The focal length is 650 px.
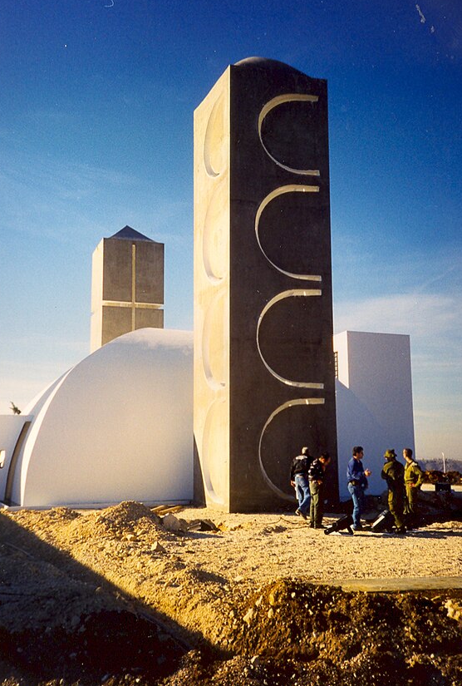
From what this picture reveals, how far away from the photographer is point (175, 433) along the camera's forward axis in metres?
15.8

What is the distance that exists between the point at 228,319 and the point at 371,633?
9671mm

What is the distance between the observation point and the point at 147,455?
15.3 meters

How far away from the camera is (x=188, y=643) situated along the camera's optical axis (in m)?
5.07

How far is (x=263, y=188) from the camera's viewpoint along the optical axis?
1464cm

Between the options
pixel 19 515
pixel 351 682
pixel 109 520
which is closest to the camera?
pixel 351 682

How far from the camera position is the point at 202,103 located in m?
16.6

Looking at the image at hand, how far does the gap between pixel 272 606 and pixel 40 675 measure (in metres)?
1.77

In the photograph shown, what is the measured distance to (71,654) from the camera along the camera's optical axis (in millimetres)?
4819

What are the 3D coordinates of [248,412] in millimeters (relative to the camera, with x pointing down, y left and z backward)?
(1473, -360, -13643)

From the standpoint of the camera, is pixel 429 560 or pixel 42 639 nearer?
pixel 42 639

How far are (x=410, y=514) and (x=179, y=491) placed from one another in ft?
20.5

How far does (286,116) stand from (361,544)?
1013 cm

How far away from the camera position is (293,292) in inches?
570

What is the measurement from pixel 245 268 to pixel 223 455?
4.15 meters

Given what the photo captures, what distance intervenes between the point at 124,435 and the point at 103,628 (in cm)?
1011

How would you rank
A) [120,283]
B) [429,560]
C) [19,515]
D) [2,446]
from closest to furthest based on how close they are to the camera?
[429,560] < [19,515] < [2,446] < [120,283]

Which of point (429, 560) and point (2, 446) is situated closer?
point (429, 560)

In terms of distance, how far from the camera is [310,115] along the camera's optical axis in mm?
15280

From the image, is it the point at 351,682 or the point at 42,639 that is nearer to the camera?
the point at 351,682

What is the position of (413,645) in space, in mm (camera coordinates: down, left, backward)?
(2174, -1311, -4625)

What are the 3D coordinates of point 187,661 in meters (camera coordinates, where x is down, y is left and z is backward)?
(2.23, 0.31, -4.52)

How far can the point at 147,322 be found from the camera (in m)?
23.0
